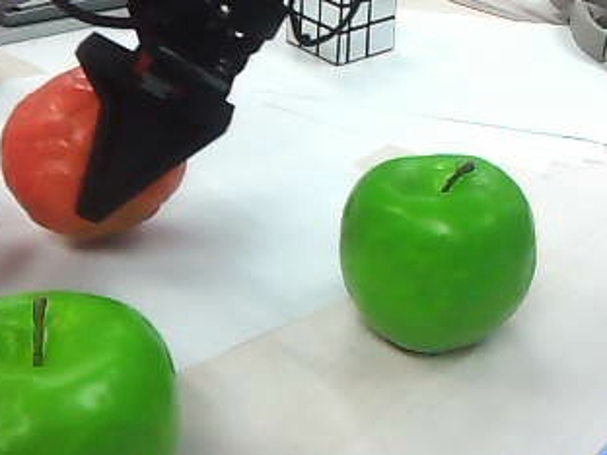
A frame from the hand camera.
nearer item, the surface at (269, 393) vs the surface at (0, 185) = The surface at (269, 393).
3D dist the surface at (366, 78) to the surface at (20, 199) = 28.1 cm.
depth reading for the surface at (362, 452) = 31.5 cm.
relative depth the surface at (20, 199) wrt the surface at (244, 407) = 6.0 cm.
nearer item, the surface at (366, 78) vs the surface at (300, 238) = The surface at (300, 238).
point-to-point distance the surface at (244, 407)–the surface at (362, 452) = 4.8 cm.
